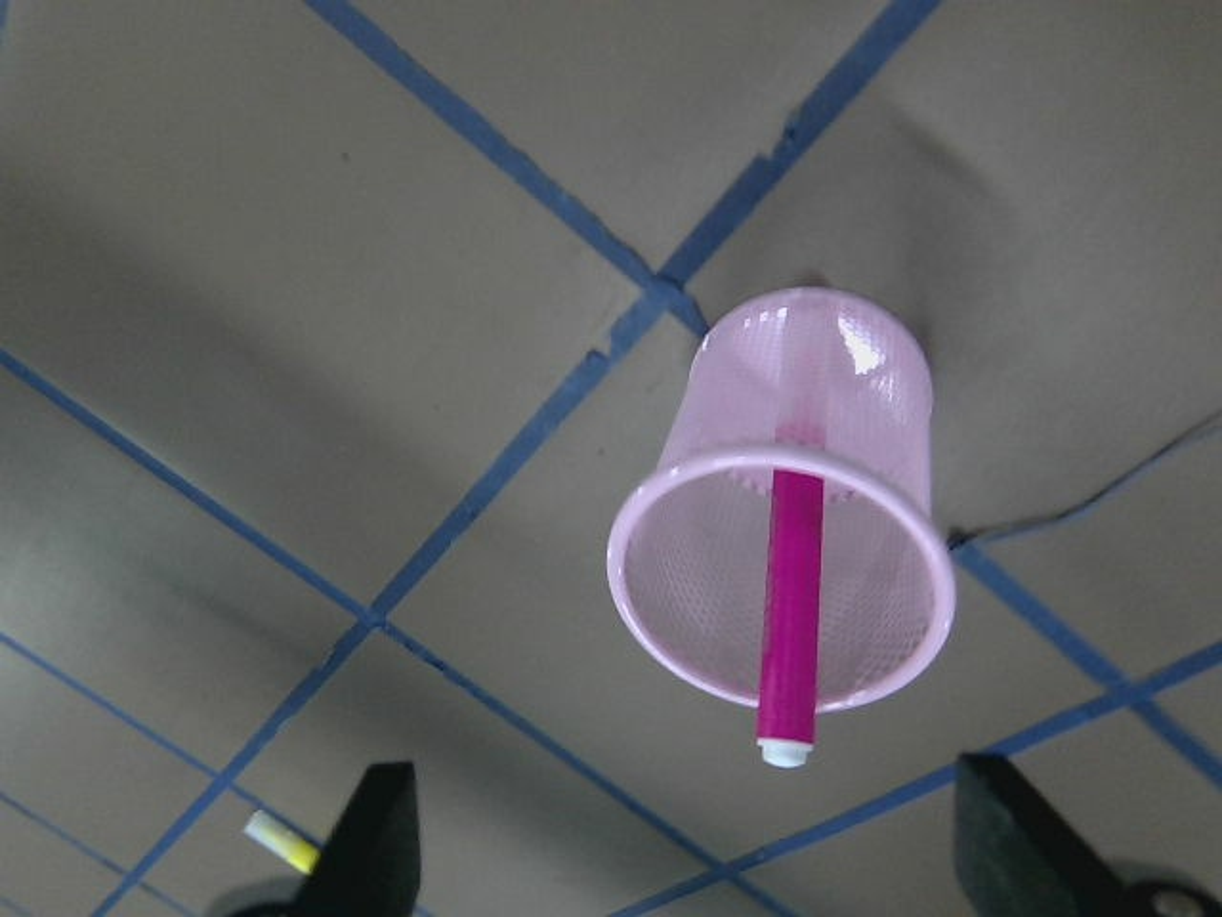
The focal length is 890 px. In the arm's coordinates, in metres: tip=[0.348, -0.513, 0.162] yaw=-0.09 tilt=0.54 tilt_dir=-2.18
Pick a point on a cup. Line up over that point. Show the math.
Cup: pixel (842, 371)
Where the gripper would land: (766, 468)
Gap right in the image ≈ 0.017 m
Gap up in the image ≈ 0.023 m
Image right, in the arm's axes = (cos(yaw), sin(yaw)) = (cos(-0.09), sin(-0.09)) = (0.996, -0.090)
Image up, in the arm's axes = (-sin(yaw), cos(yaw)) = (0.090, 0.996)
Move = gap right × image right + gap up × image up = 0.017 × (0.996, -0.090) + 0.023 × (0.090, 0.996) = (0.019, 0.021) m
New position = tip + move = (0.348, -0.513) + (0.019, 0.021) = (0.367, -0.492) m
Distance to move = √(0.019² + 0.021²) = 0.028 m
Lined up before the move (within 0.02 m)? 0.028 ≥ 0.02, so no
